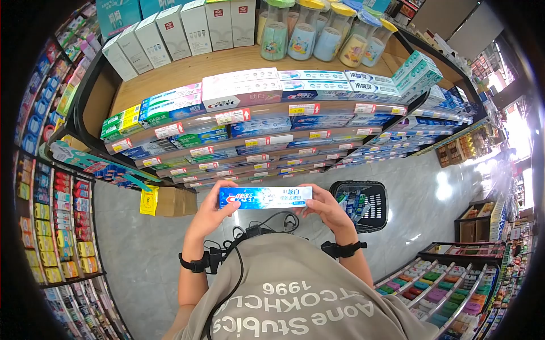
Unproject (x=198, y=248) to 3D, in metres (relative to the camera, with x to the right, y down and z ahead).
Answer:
(-0.187, 0.174, 0.345)

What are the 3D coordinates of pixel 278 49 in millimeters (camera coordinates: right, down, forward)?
(-4, -377, 436)

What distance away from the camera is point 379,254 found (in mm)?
1521

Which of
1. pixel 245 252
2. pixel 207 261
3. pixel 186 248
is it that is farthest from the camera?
pixel 245 252

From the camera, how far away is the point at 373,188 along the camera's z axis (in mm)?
1344

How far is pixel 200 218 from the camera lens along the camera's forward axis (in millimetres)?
347

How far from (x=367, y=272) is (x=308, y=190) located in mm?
295

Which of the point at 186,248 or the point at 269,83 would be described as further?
the point at 269,83

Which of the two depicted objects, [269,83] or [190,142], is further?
[190,142]

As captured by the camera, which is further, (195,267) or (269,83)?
(269,83)

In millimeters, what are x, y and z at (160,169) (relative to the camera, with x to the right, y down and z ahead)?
(-594, -22, 726)

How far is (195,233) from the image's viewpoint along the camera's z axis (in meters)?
0.34

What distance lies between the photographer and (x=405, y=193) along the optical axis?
1.70 m

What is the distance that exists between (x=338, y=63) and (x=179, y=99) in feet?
1.84

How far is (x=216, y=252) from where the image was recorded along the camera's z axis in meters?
0.39

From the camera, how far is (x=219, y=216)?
1.146ft

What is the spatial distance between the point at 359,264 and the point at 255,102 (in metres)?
0.52

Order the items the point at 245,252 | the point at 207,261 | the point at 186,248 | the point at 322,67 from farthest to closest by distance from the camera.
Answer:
the point at 322,67 > the point at 245,252 > the point at 207,261 > the point at 186,248

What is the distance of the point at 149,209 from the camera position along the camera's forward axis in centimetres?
96.4

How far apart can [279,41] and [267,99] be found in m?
0.20

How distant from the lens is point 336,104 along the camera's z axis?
518 mm

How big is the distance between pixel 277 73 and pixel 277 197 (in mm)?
328

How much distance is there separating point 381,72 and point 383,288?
181.1 cm
